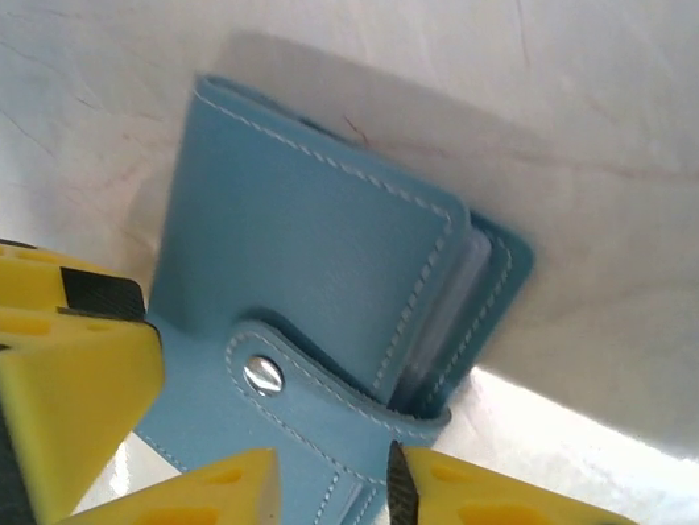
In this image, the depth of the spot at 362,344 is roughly 10 cm.
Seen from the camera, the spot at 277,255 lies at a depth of 11 cm.
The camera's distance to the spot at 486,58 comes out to 10 cm.
